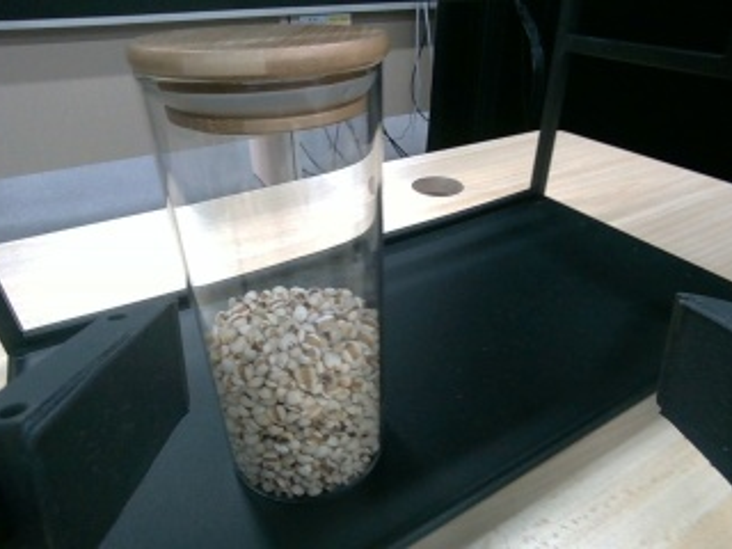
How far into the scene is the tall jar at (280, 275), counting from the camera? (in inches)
Roughly 5.4 in.
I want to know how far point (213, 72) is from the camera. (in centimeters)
10.8 cm.
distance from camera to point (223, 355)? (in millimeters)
I'd estimate 153 mm.
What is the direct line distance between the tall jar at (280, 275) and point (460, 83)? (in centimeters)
About 146.6 cm, straight-line.
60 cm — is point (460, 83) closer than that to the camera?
No
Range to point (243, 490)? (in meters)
Roughly 0.190 m from the viewpoint.
